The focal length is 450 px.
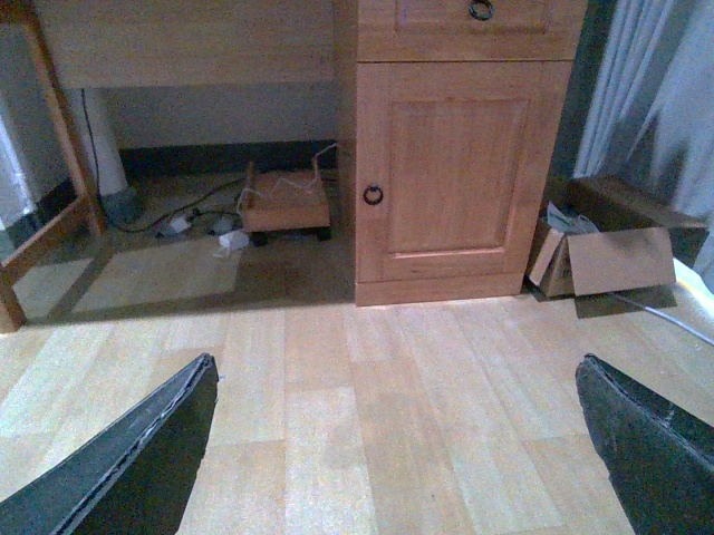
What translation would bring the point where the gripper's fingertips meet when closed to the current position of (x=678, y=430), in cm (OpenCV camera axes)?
(4.6, 0.4, -2.7)

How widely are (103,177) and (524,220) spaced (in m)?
1.350

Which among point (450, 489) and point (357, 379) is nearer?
point (450, 489)

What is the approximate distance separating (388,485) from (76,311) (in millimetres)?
849

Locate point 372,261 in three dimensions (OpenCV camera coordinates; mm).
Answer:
(32, -25, 980)

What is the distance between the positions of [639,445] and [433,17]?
2.745 ft

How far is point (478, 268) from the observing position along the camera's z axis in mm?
1015

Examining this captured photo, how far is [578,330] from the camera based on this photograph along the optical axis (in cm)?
96.3

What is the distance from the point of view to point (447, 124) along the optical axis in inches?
33.71

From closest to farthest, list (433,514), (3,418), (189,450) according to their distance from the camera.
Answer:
(189,450) → (433,514) → (3,418)

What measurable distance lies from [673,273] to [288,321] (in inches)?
32.80

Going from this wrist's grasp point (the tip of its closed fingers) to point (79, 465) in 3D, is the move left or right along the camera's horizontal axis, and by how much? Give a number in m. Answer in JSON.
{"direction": "left", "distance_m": 0.050}

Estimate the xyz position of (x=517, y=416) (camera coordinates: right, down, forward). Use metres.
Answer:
(0.278, 0.250, 0.769)

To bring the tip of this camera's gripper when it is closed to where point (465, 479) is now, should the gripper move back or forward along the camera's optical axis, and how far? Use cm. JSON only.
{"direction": "forward", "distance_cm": 57.0}

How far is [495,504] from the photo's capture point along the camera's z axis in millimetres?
636

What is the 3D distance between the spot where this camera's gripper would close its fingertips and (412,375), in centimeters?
78.1

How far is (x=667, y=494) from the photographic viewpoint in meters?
0.075

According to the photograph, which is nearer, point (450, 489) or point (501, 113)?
point (450, 489)

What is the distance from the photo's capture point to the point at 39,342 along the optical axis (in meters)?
0.956

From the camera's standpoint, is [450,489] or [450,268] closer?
[450,489]

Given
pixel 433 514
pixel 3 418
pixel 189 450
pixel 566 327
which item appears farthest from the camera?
pixel 566 327

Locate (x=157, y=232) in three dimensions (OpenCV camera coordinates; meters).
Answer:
(-0.632, -0.128, 1.402)

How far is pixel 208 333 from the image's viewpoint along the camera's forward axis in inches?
38.26

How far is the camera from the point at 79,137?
1386 millimetres

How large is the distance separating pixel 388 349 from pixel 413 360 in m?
0.058

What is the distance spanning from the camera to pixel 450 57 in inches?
31.41

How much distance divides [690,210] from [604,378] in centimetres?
106.3
